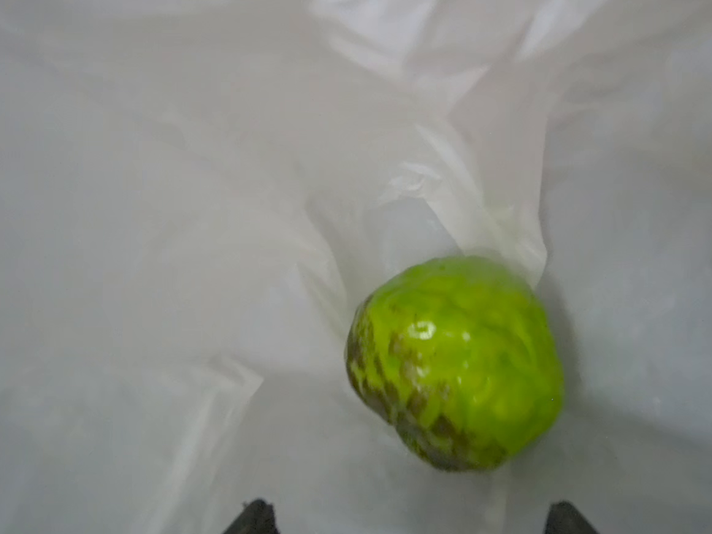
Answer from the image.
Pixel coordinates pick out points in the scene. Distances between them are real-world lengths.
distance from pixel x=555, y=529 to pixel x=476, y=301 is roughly 8 centimeters
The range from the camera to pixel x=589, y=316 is 16 centimeters.
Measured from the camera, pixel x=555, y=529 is 8 centimeters away.
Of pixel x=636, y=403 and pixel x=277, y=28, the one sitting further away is pixel x=277, y=28.
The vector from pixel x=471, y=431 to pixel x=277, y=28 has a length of 28 centimeters.
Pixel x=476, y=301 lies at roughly 14 centimeters from the camera.
